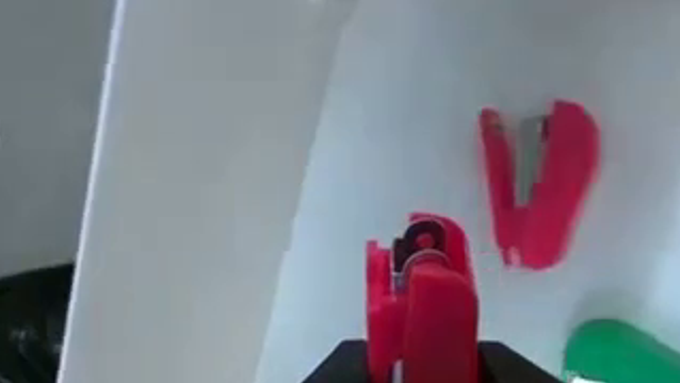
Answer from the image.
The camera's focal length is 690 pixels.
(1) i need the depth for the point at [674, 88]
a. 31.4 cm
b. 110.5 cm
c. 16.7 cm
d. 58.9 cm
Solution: c
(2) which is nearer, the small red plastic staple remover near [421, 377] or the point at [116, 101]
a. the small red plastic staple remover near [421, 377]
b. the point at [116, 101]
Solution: a
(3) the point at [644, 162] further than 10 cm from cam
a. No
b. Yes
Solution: b
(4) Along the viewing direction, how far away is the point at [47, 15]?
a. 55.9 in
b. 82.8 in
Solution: a
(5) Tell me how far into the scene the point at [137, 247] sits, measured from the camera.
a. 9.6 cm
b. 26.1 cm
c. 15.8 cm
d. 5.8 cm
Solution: c
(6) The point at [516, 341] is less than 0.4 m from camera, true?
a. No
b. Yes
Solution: b
